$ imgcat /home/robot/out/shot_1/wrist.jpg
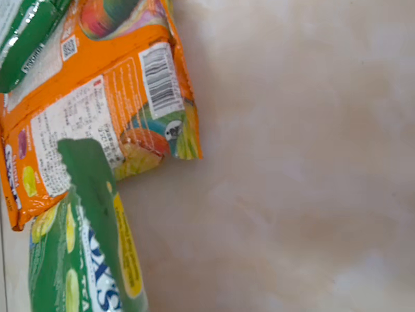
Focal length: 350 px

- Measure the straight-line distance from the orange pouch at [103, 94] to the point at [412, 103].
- 13.5 cm
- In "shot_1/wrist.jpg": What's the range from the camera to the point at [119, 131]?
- 17.3 cm
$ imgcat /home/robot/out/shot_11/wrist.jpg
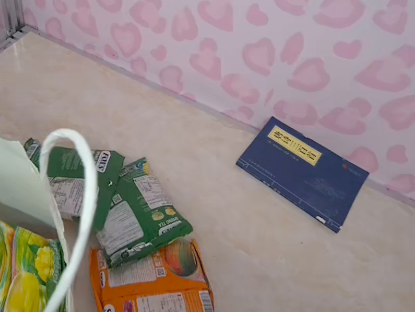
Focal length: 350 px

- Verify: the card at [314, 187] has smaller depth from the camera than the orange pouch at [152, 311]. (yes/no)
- No
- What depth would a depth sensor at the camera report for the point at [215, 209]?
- 57.5 cm
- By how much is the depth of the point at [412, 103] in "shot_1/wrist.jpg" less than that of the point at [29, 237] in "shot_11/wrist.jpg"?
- 10.2 cm
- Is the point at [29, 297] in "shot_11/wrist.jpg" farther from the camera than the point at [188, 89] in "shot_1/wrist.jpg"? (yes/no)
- Yes
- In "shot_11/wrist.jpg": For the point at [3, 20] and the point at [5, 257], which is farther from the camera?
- The point at [3, 20]
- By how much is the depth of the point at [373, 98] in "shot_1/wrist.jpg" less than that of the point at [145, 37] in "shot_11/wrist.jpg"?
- 52.9 cm
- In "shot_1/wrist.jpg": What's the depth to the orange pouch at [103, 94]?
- 17.8 cm
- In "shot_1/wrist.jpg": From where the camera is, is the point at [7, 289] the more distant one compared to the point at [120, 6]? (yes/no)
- Yes
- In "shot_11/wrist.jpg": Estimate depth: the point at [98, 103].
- 64.9 cm
